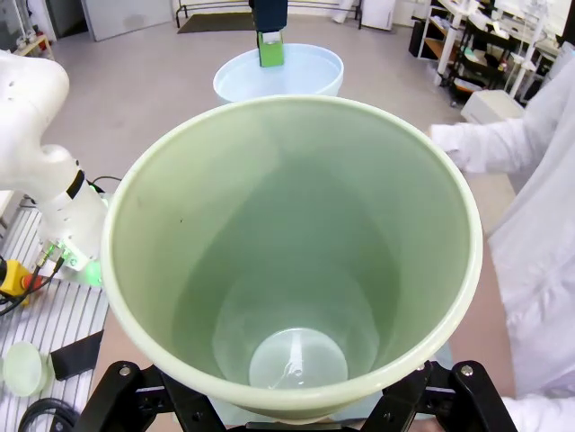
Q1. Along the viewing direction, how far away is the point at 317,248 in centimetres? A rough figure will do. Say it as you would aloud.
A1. Fifteen centimetres

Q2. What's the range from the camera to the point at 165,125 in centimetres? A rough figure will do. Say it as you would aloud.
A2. Two hundred one centimetres

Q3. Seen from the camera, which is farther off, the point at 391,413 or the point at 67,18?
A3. The point at 67,18

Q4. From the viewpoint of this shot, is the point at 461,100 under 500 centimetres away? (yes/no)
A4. Yes

